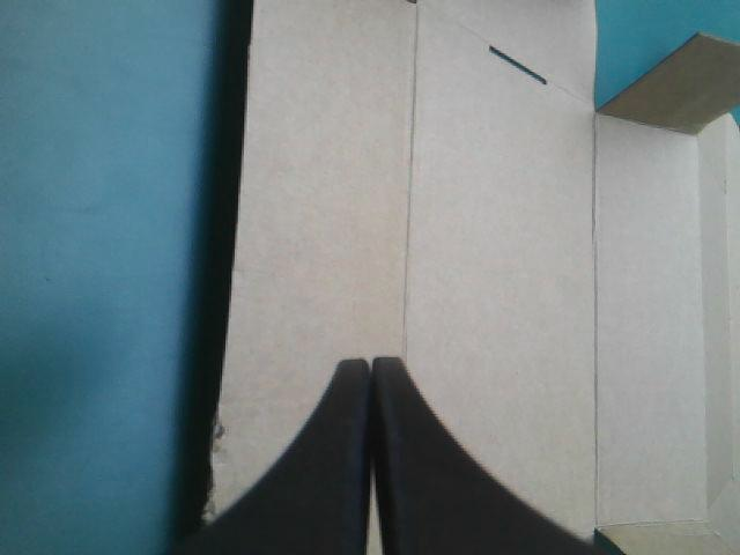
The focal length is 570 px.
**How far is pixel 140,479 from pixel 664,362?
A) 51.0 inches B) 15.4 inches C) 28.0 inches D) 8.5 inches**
B) 15.4 inches

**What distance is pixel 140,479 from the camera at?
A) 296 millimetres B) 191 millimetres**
B) 191 millimetres

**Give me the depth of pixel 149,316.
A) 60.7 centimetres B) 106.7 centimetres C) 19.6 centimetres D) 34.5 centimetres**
C) 19.6 centimetres

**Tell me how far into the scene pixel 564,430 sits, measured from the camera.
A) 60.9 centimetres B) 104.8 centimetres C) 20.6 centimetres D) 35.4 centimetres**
D) 35.4 centimetres

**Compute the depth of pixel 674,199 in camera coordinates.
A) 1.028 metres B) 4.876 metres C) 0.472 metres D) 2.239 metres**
C) 0.472 metres

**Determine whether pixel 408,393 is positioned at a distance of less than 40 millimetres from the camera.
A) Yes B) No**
B) No

